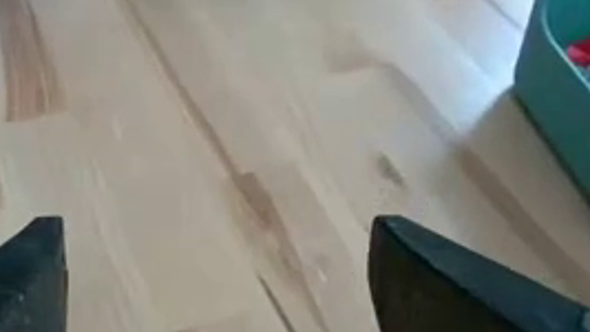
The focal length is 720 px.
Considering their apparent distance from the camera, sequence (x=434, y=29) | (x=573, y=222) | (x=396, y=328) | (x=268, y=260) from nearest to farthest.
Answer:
(x=396, y=328), (x=268, y=260), (x=573, y=222), (x=434, y=29)

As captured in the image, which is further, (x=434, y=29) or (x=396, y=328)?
(x=434, y=29)

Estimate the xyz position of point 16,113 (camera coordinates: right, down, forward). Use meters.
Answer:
(-0.133, -0.025, 0.329)

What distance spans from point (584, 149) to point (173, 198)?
0.610 feet

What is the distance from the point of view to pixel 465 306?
8.8cm

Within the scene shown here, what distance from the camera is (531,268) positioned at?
1.071ft

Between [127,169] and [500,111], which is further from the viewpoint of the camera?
[500,111]

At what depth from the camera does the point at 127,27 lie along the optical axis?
38.6 centimetres

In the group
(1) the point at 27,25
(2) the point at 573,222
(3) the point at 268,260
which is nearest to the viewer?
(3) the point at 268,260

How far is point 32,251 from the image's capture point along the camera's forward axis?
87 mm

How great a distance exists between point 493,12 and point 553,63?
0.110 metres

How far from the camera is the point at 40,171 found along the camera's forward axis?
1.016ft

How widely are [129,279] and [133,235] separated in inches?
0.87

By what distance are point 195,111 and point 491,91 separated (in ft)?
0.527

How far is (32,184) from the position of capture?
303 mm

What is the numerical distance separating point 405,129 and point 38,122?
0.590ft

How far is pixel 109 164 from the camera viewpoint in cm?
31.9

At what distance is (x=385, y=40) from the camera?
0.417m

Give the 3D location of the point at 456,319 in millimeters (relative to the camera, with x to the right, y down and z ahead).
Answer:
(18, 18, 89)

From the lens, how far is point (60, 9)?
0.386 m

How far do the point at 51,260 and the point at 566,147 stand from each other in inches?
12.51

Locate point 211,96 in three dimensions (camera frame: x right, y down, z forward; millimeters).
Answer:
(-43, -35, 362)

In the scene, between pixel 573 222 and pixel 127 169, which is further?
pixel 573 222
